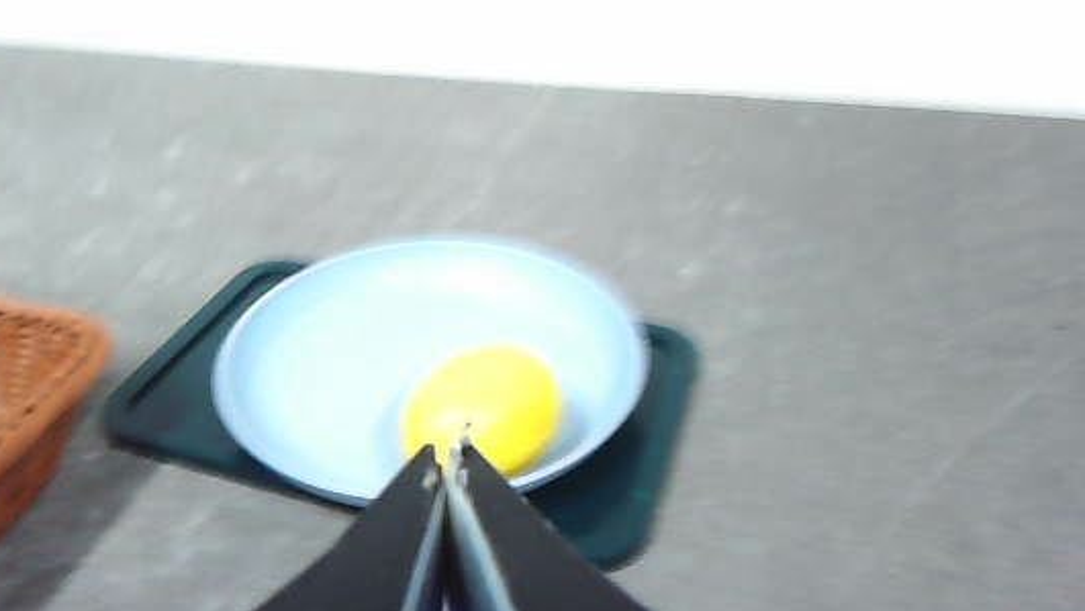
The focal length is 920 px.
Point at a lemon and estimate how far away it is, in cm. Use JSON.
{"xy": [497, 395], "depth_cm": 36.4}
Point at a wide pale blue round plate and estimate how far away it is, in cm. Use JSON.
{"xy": [315, 372], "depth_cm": 45.0}
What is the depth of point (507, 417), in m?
0.36
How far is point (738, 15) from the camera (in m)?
0.71
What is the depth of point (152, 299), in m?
0.53
